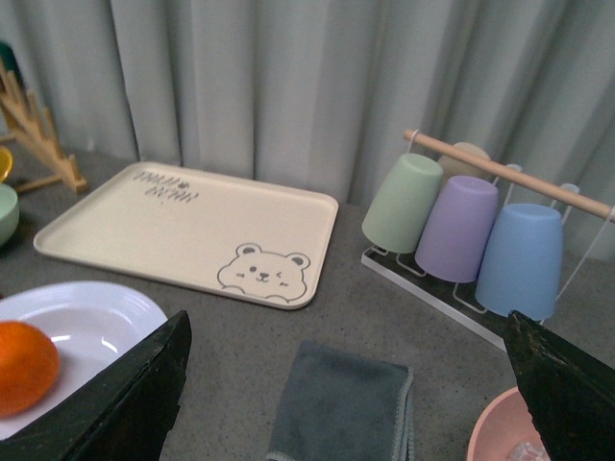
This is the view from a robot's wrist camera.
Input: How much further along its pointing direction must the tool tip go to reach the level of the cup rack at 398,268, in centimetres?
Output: ~35cm.
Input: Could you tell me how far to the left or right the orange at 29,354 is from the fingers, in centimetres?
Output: 24cm left.
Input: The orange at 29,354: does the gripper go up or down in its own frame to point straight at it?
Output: Down.
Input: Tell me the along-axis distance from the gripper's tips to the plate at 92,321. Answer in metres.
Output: ~0.23m.
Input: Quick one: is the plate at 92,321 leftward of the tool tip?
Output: Yep.
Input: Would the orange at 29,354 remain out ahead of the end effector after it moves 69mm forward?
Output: Yep.
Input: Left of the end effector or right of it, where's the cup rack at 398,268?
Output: Right.
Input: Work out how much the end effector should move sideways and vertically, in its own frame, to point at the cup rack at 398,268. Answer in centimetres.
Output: 11cm right, 23cm down.
